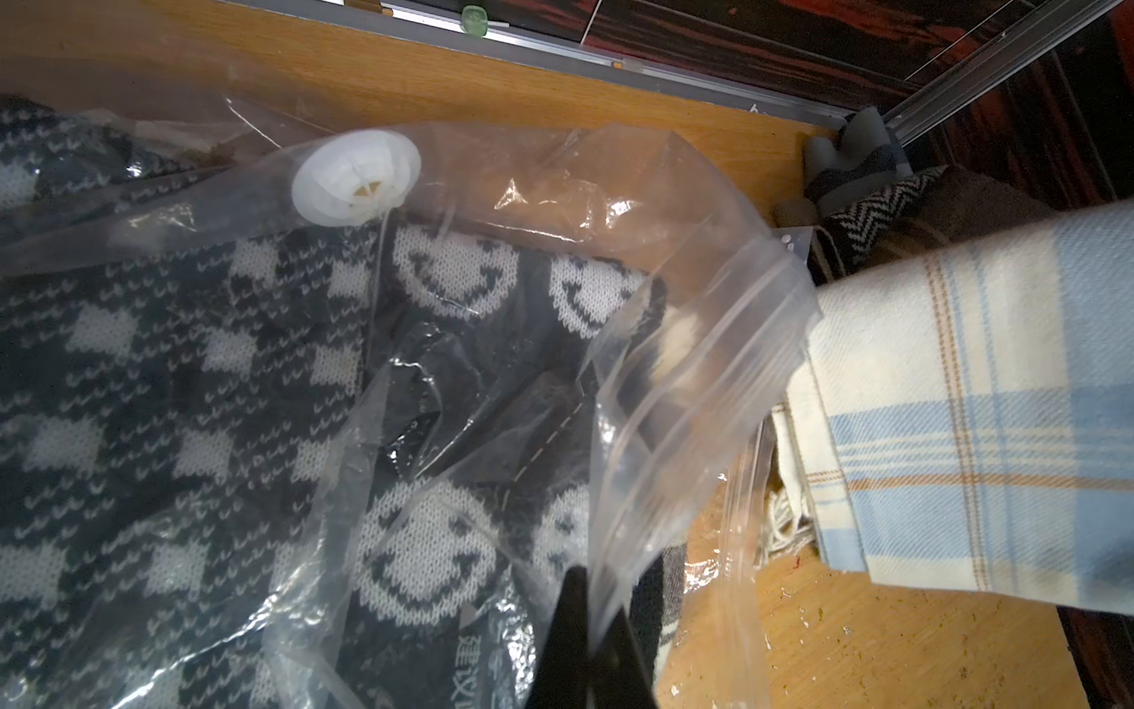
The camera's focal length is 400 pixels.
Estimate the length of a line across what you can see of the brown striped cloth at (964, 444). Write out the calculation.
True span ≈ 33.0 cm
Endpoints: (947, 589), (996, 184)
Apparent span = sqrt((996 - 947)^2 + (589 - 184)^2) = 408 px
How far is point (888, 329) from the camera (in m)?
0.250
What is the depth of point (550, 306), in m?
0.220
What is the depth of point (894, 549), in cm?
28.4
